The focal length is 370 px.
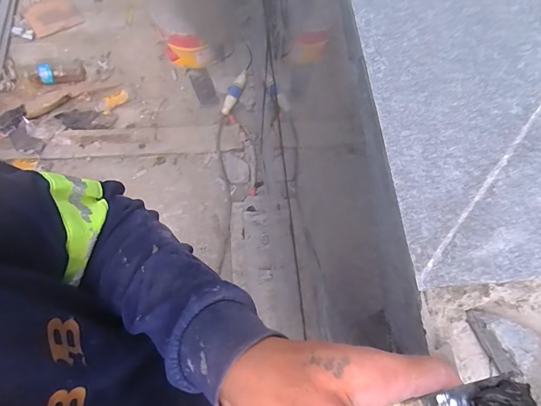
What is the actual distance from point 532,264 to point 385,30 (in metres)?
0.222

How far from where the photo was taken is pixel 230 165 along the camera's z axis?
5.195 ft

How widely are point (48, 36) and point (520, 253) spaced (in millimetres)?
2196

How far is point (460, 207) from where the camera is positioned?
27.2cm

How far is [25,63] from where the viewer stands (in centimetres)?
183.4

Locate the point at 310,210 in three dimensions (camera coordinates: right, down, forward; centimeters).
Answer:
(16.1, 3.0, 150.8)

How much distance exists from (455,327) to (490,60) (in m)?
0.226

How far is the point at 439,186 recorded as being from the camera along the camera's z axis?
27.7 centimetres

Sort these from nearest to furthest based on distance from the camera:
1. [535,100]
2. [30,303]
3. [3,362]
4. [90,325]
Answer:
[3,362]
[30,303]
[90,325]
[535,100]

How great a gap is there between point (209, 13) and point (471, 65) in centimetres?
139.7

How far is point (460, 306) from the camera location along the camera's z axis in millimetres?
280

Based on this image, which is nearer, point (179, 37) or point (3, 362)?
point (3, 362)

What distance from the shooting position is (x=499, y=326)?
0.874ft

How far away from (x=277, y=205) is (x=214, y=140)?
1.419 ft

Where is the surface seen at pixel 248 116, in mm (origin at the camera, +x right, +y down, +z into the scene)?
(-100, -380, 1655)

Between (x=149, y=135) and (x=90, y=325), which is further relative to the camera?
(x=149, y=135)

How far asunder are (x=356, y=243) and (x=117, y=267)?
4.129ft

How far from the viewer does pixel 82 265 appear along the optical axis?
11.49 inches

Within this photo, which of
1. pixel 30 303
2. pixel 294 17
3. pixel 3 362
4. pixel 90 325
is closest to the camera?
pixel 3 362

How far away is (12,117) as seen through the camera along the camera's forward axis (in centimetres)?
160.6

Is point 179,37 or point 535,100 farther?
point 179,37

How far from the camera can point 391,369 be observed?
182 millimetres

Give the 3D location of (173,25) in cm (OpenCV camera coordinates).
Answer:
(-41.1, -74.5, 158.4)
